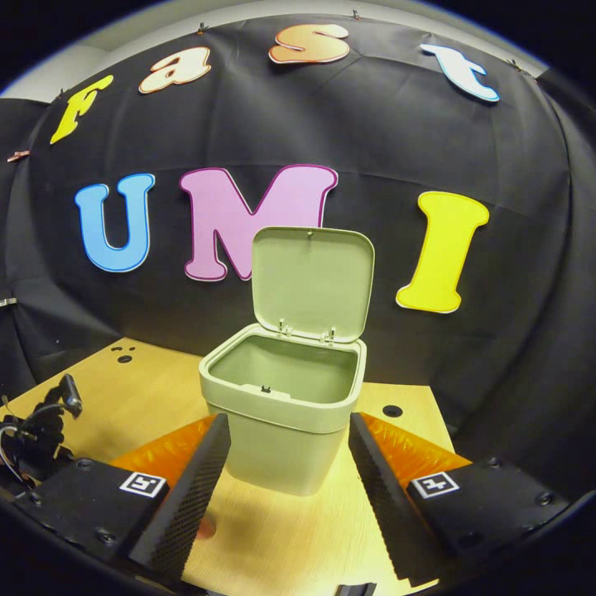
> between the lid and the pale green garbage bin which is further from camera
The pale green garbage bin.
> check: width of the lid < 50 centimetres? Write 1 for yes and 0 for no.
1
